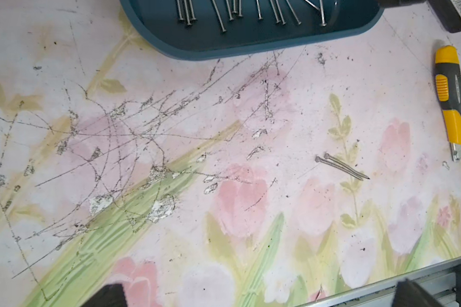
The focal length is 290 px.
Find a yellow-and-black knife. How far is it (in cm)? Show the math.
Position in the image: (447, 62)
Opposite edges: (443, 47), (460, 158)
Size in the image = sqrt((460 - 443)**2 + (158 - 47)**2) = 112 px
Real size ~ 15.5 cm
Distance = focal length * real size / size in the image = 290 * 15.5 / 112 = 40.1 cm
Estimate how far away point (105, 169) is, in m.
0.250
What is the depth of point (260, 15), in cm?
29.3
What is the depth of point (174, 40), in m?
0.263
